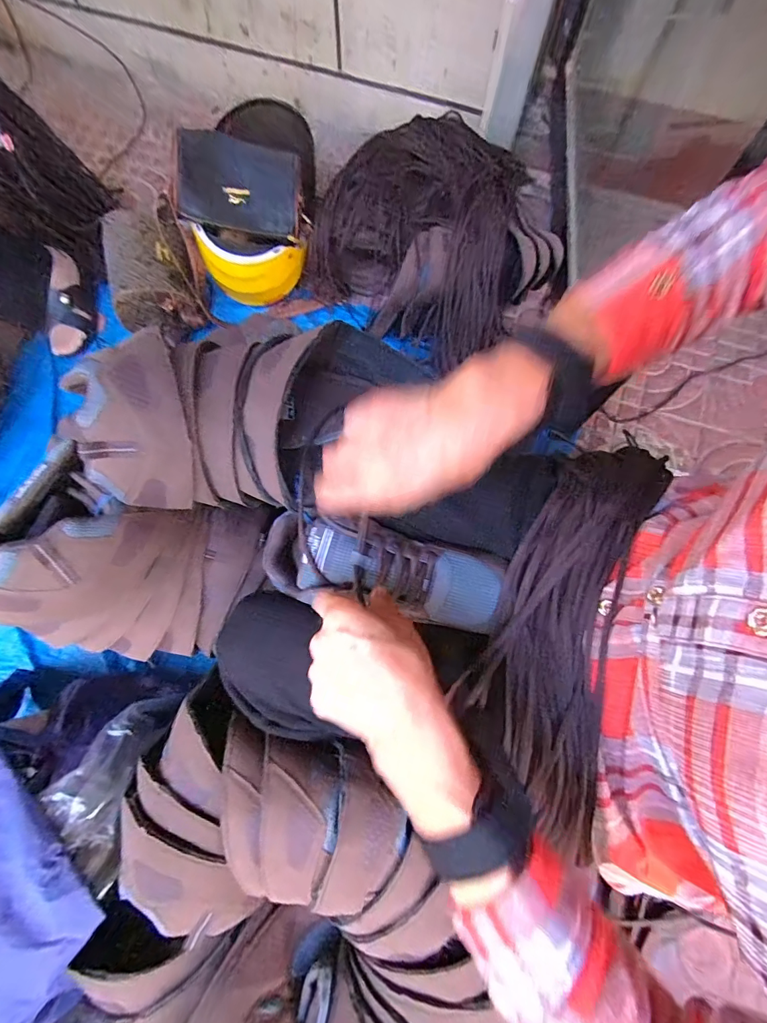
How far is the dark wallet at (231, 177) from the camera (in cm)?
76.4
